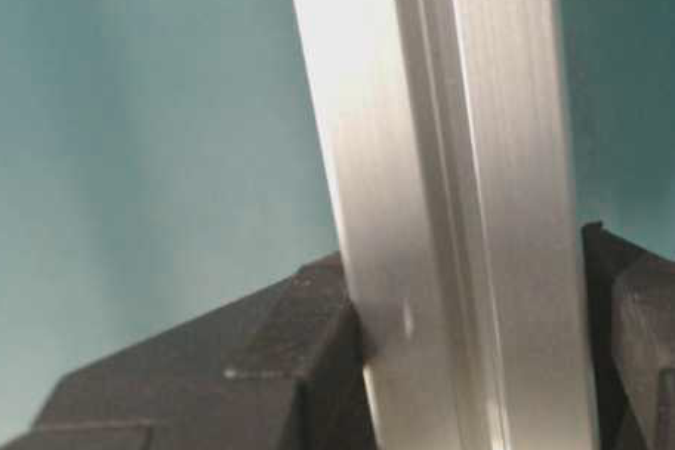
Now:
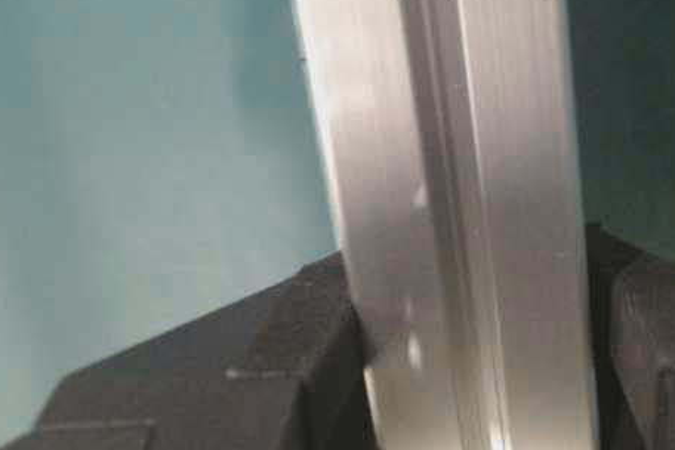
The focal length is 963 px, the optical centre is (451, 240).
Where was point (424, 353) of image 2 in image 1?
moved
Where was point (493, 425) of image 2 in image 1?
moved
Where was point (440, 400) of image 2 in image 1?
moved
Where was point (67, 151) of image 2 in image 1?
[118, 121]
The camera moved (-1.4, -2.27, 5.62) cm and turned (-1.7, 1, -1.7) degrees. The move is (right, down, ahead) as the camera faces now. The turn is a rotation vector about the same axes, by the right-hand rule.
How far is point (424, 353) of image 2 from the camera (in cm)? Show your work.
Same point in image 1: it moved, so can't triangulate
Depth by eye ≈ 11.9 cm
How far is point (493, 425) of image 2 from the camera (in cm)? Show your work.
Same point in image 1: it moved, so can't triangulate
Depth by eye ≈ 12.5 cm
